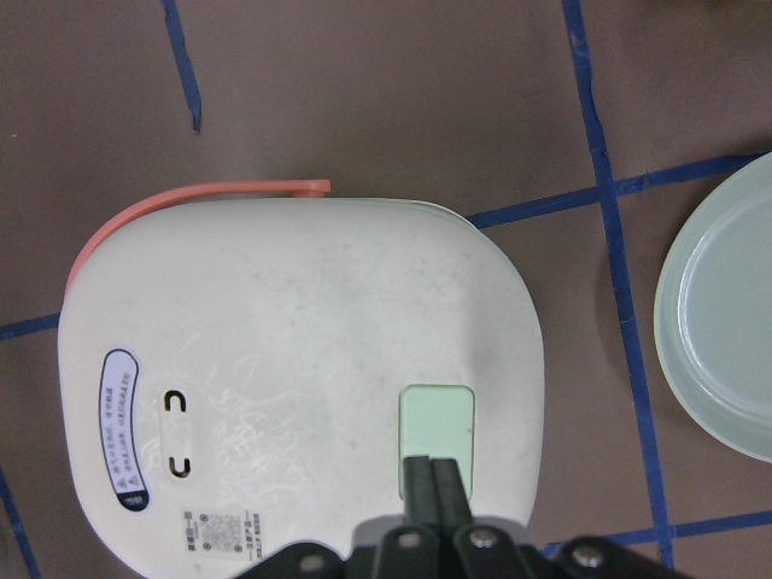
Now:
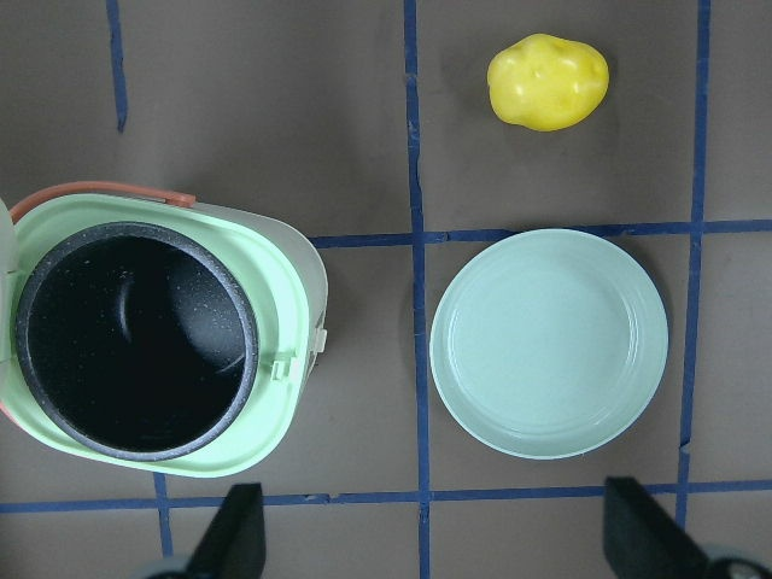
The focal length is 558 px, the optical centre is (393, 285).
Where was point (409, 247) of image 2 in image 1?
[596, 206]
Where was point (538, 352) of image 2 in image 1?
out of view
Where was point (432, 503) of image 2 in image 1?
[675, 541]
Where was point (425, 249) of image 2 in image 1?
[618, 204]
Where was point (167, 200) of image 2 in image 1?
[292, 193]
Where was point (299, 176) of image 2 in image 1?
[432, 141]
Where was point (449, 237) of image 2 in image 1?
[651, 181]
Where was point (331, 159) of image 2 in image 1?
[471, 109]
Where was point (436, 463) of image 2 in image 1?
[673, 489]
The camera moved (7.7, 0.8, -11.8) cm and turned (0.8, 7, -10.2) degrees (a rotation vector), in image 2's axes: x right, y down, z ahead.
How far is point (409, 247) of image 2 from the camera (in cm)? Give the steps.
Same point in image 1: (596, 206)
Lens distortion: small
Without the rotation = (596, 206) rotated by (-0.8, -7, 10.2) degrees = (531, 246)
Parallax in x = 531 − 409 = 122 px
Pixels from centre = 531 − 393 = 138 px
Depth = (focal length × move right − pixels from centre × move ahead) ÷ parallax = (558 × 7.7 − 138 × (-11.8)) ÷ 122 = (4296.6 − (-1628.4)) ÷ 122 = 5925 ÷ 122 = 48.6 cm
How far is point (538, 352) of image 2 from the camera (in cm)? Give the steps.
Same point in image 1: out of view, so can't triangulate
Depth by eye ≈ 48.8 cm
